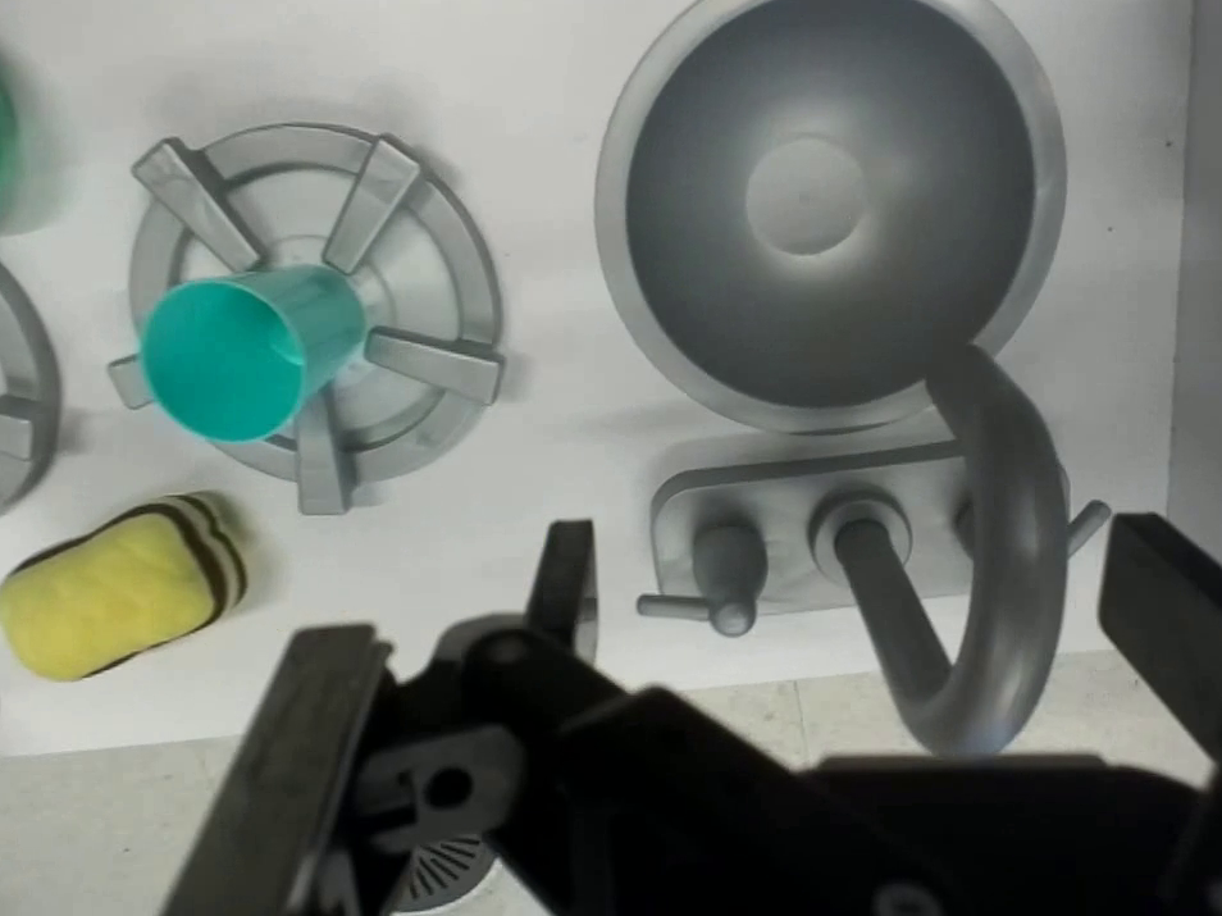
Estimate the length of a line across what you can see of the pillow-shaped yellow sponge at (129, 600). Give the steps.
Actual size: about 4.9 cm
Opposite edges: (97, 528), (151, 648)
Size in the image = sqrt((151 - 97)^2 + (648 - 528)^2) = 132 px
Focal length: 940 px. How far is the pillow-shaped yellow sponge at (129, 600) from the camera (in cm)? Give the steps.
Distance from the camera = focal length * actual size / size in the image = 940 * 4.9 / 132 = 34.9 cm
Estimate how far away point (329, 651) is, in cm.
11.1
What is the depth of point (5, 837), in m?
1.02
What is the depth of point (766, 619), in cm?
39.4
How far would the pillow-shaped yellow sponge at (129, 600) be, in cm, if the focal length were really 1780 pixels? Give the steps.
Distance from the camera = focal length * actual size / size in the image = 1780 * 4.9 / 132 = 66.1 cm
